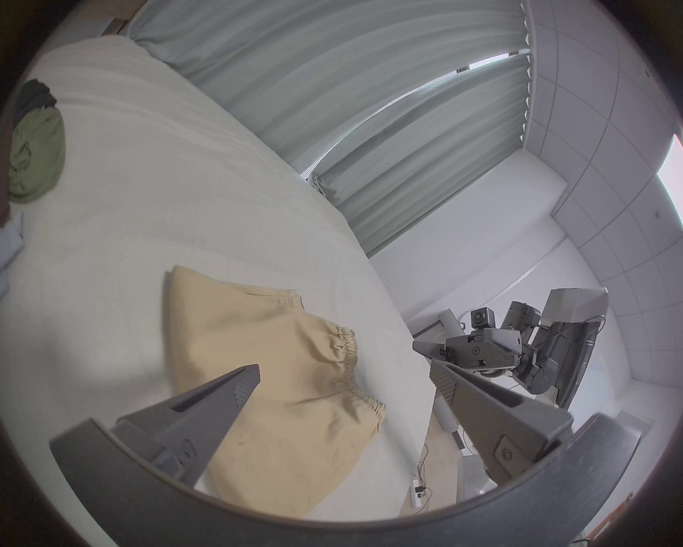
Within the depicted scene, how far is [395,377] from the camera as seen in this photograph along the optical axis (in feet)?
1.540

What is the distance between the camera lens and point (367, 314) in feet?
1.901

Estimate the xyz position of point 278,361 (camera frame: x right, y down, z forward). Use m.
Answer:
(-0.071, 0.100, 0.191)

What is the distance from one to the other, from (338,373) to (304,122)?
122.6 centimetres

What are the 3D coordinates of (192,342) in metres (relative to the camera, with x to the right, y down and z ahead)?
(-0.124, 0.057, 0.122)

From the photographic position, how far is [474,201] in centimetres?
180.7

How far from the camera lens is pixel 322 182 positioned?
1.283 m

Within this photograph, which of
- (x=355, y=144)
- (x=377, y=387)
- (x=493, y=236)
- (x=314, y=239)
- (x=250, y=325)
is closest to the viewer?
(x=250, y=325)

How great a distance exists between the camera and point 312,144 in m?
1.014

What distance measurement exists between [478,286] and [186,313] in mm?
2667

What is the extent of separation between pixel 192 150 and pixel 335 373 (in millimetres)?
504

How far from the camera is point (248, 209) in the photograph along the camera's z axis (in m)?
0.355

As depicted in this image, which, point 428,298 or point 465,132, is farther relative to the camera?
point 428,298

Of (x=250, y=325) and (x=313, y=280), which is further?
(x=313, y=280)

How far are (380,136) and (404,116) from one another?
8.99 inches

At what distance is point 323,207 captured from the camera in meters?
1.063

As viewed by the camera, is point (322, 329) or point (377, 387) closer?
point (322, 329)

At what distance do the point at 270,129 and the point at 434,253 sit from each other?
196.1cm

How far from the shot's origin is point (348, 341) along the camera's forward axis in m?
0.278

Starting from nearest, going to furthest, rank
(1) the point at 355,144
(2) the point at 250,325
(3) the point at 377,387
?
(2) the point at 250,325, (3) the point at 377,387, (1) the point at 355,144

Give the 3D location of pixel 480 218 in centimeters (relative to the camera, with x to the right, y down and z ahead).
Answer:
(160.9, -64.0, 177.9)

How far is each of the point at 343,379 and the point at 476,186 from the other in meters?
2.559

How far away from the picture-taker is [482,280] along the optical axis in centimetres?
199.4
